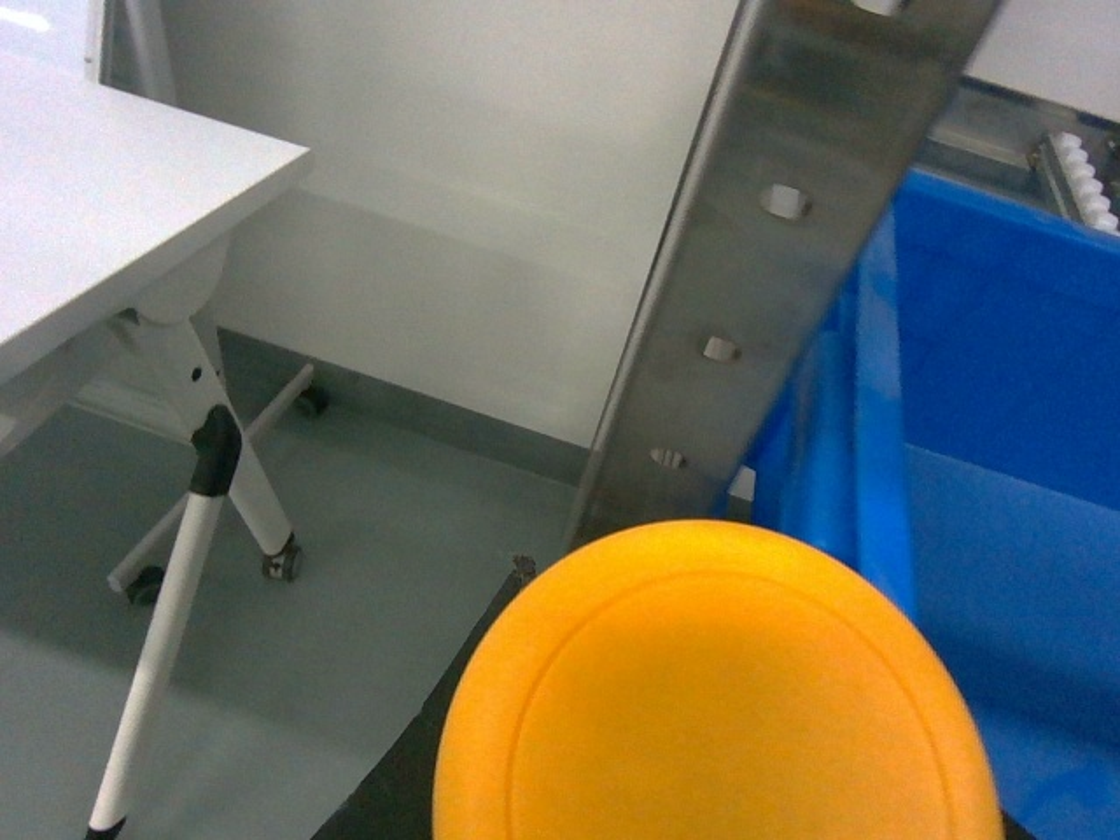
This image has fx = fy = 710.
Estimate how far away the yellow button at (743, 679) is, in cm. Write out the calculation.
Physical span ≈ 5.2 cm
Opposite edges: (461, 679), (951, 679)
Span in the image = 951 - 461 = 490 px
Depth = focal length × physical span / span in the image = 710 × 5.2 / 490 = 7.5 cm
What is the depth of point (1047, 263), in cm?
32.9
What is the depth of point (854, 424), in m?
0.21
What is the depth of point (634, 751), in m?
0.07
